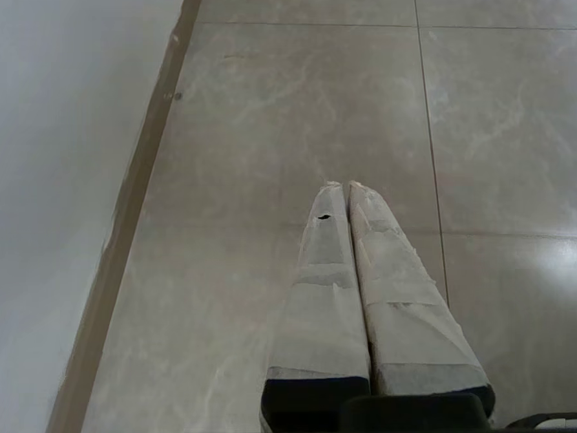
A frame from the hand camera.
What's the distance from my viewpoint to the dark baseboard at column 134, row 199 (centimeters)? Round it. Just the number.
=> 85
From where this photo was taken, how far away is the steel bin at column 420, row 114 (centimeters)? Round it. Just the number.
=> Not in frame
